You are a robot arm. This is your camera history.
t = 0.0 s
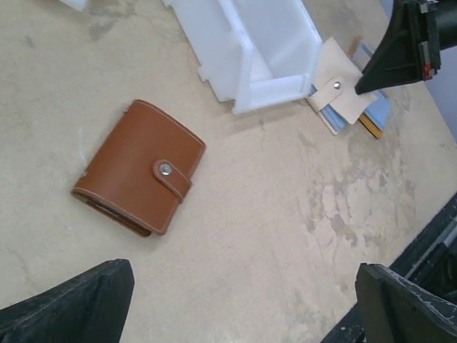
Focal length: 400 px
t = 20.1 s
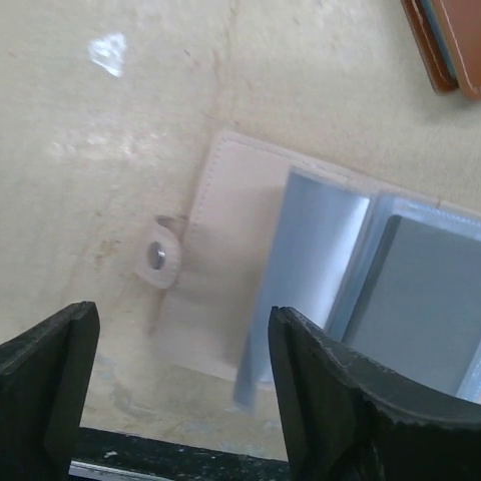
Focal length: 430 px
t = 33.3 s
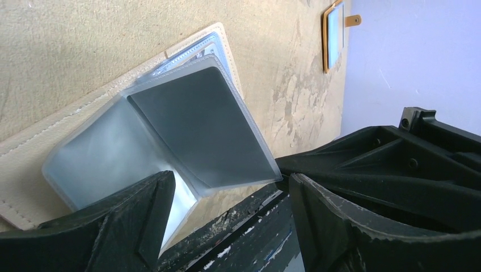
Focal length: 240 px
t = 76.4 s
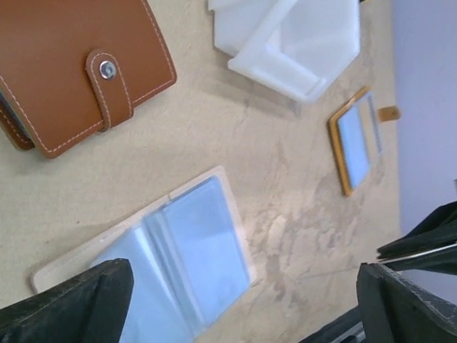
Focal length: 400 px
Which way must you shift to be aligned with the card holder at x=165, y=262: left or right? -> Left, as far as I can tell.
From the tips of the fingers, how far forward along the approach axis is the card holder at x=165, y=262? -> Estimated 6.7 cm.
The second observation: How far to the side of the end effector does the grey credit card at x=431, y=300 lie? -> Roughly 10.5 cm to the right.
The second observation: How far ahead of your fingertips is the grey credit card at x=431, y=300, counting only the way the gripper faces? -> Approx. 2.3 cm.
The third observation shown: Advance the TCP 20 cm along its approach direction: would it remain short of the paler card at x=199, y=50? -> no
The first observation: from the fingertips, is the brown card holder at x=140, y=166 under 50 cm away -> yes
